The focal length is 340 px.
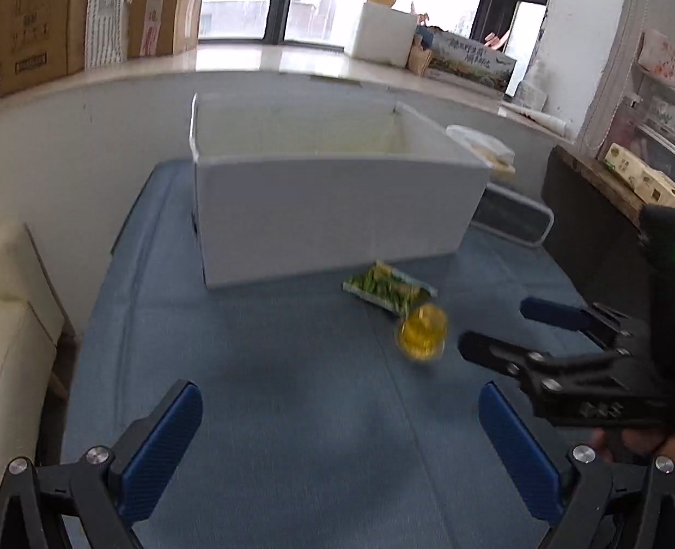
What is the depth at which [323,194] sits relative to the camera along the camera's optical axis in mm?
259

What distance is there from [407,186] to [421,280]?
0.103m

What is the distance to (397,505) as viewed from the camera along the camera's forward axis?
0.569 feet

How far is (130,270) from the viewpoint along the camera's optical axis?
0.911 feet

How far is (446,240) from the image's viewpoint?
0.365 m

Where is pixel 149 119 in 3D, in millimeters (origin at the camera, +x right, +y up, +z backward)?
(-319, 264, -458)

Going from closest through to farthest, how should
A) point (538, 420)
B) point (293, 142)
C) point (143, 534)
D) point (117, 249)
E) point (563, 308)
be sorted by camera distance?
1. point (538, 420)
2. point (143, 534)
3. point (563, 308)
4. point (117, 249)
5. point (293, 142)

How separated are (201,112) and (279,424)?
0.353m

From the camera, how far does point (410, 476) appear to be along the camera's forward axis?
19.0cm

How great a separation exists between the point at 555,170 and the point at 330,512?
898mm

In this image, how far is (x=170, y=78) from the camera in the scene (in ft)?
1.392

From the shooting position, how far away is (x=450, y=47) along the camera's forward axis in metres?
0.731

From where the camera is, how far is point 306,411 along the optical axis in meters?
0.215

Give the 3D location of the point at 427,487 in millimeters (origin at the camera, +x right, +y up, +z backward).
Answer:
(59, -141, -184)

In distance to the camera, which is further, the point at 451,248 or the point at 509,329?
the point at 451,248

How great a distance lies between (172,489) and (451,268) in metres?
0.343

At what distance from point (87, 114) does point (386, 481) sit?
0.661 meters

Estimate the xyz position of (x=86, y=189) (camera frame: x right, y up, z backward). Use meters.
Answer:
(-0.482, 0.168, -0.497)

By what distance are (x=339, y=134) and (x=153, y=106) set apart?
1.047 ft

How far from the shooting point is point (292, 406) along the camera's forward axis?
0.216 m

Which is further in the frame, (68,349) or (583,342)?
(68,349)

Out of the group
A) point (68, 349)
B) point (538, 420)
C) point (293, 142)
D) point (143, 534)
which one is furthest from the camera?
point (68, 349)

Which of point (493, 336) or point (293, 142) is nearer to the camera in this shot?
point (493, 336)
